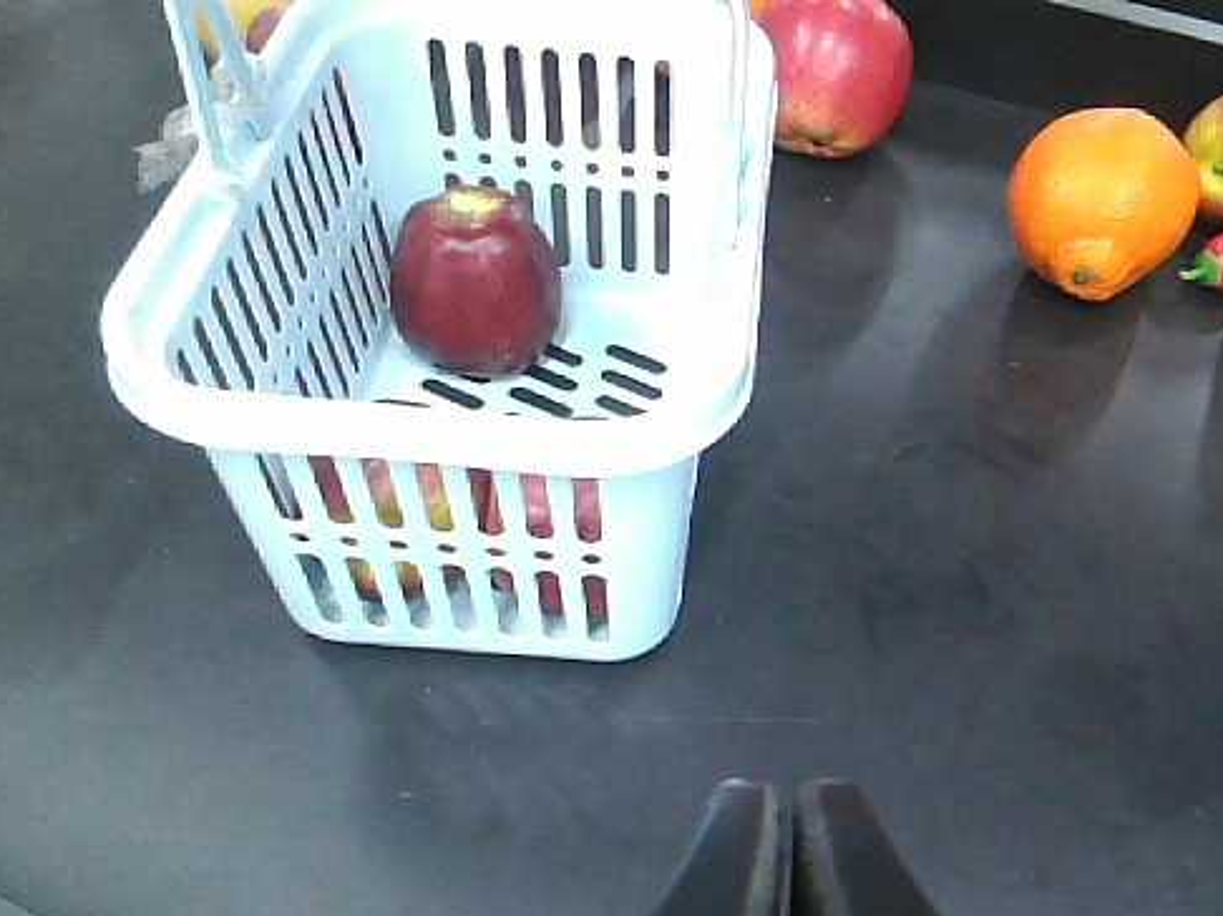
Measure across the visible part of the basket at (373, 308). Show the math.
Real size: about 19.8 cm
Edge pixels: (108, 289), (756, 337)
Apparent size = sqrt((756 - 108)^2 + (337 - 289)^2) = 650 px
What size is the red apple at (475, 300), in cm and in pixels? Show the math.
Real size: about 8.0 cm
Edge pixels: (475, 187), (475, 373)
Apparent size = 373 - 187 = 186 px
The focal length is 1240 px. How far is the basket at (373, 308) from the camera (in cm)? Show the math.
Distance from the camera = focal length * real size / apparent size = 1240 * 19.8 / 650 = 37.8 cm
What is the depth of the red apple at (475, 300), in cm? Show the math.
Distance from the camera = focal length * real size / apparent size = 1240 * 8.0 / 186 = 53.3 cm
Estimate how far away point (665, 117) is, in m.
0.578
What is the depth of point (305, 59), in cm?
49.2
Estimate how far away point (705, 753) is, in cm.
46.8
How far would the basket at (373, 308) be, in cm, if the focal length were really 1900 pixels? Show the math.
Distance from the camera = focal length * real size / apparent size = 1900 * 19.8 / 650 = 57.9 cm
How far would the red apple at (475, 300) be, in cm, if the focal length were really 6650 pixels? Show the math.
Distance from the camera = focal length * real size / apparent size = 6650 * 8.0 / 186 = 286.0 cm
